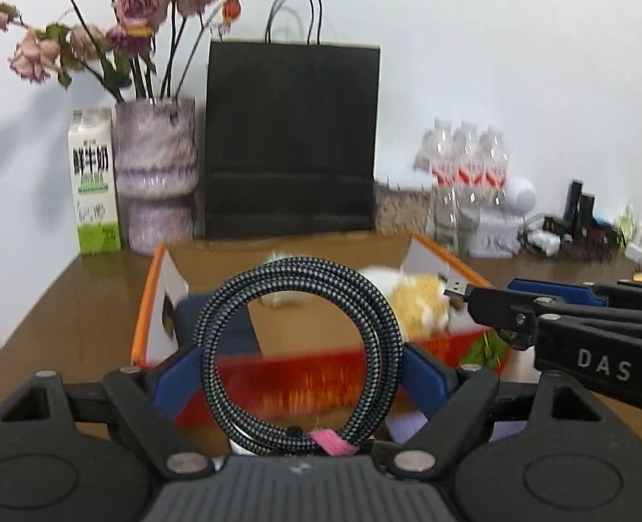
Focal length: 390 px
Query: How distant is the black paper bag seen at (293, 139) from point (396, 373)?
Result: 46.9 cm
Query: For my depth test, please say which of point (462, 206) and point (396, 373) is the farther object.
Result: Point (462, 206)
Query: Give me the range from the camera to the milk carton seen at (93, 181).
Result: 52.3 cm
Query: What's the camera depth reading for the black paper bag seen at (293, 139)?
Result: 54.9 cm
Query: The red cardboard box seen at (306, 387) is how far from the camera?
Result: 27.6 cm
Query: How far is the milk carton seen at (93, 181) to the red cardboard box seen at (306, 387)?
Result: 47.5 cm
Query: Which sits in front relative to the camera, point (65, 331) or point (282, 95)?
Result: Point (65, 331)
